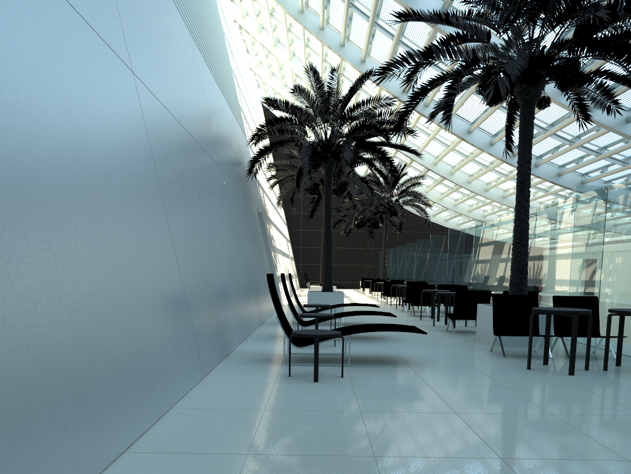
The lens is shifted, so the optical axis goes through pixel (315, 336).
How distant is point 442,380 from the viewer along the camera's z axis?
19.7 feet

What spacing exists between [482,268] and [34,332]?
13340 millimetres

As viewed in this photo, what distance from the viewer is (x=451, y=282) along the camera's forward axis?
17398 millimetres

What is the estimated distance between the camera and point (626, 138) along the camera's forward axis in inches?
642

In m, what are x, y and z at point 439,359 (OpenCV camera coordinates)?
(1.73, 0.31, 7.50)

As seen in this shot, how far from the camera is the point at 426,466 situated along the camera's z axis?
3.32 metres

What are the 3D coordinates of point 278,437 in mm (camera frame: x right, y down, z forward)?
(-263, 717, 3855)

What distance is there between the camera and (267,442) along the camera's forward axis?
3739mm

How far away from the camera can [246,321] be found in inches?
392

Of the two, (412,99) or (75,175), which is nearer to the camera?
(75,175)

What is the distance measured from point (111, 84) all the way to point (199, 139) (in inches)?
164

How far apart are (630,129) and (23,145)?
1593 centimetres

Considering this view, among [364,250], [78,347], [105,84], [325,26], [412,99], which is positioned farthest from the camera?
[364,250]

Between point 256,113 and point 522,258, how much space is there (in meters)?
23.0

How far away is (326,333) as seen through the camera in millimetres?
5905

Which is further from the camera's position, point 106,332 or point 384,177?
point 384,177

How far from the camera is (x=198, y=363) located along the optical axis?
19.2ft

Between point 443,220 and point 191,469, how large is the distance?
37.9m

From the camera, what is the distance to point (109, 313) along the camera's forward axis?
12.2 feet

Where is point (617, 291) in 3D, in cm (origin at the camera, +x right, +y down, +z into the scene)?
(473, -72, 842)

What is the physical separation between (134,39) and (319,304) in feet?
20.5

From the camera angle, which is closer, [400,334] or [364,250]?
[400,334]

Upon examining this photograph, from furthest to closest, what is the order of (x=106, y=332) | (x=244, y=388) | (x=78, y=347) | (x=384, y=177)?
(x=384, y=177) > (x=244, y=388) > (x=106, y=332) > (x=78, y=347)
